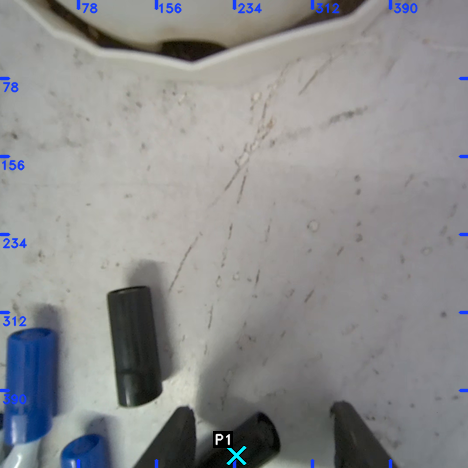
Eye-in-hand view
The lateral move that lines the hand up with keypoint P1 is 0.7 cm to the left.
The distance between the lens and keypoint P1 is 9.5 cm.
